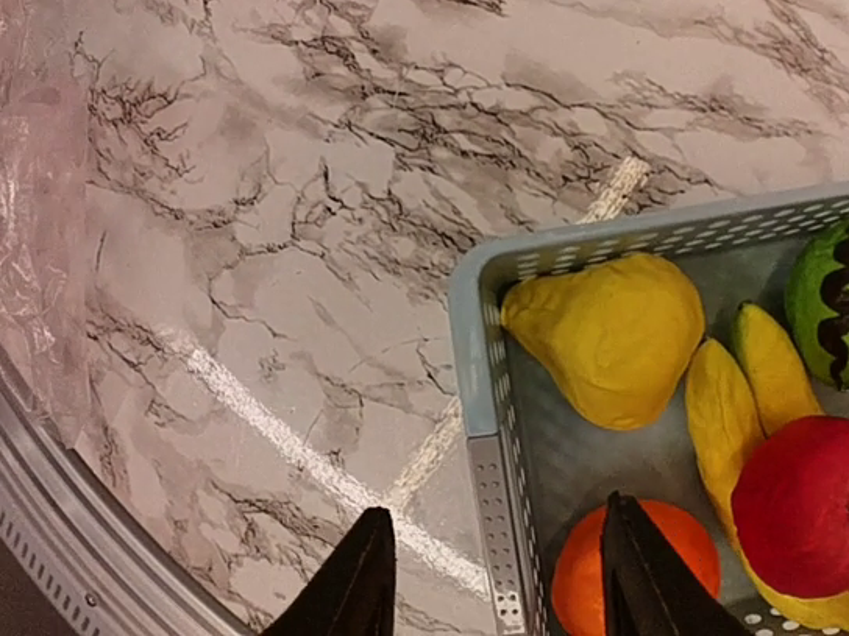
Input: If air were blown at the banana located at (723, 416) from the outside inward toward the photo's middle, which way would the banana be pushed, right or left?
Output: left
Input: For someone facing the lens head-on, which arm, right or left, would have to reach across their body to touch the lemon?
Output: right
